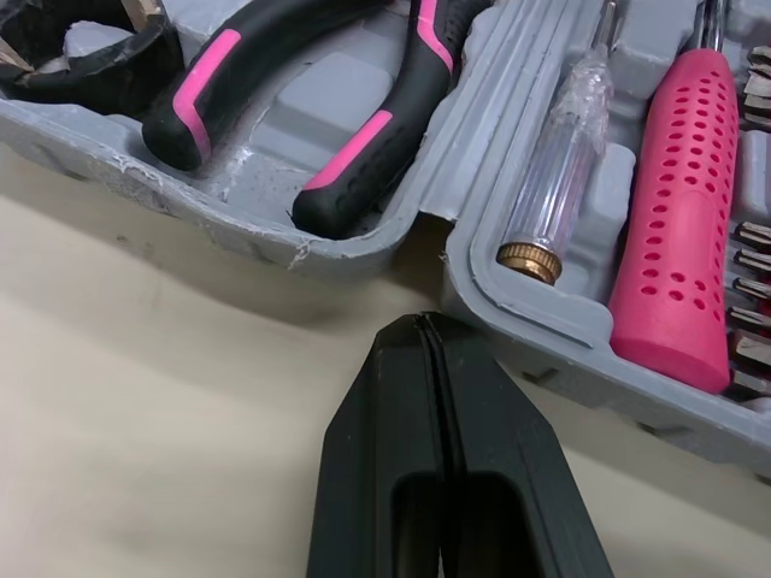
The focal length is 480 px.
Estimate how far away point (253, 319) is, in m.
0.098
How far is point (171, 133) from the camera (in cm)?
9.5
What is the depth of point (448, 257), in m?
0.085
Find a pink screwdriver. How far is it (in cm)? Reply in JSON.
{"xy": [681, 205], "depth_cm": 10.0}
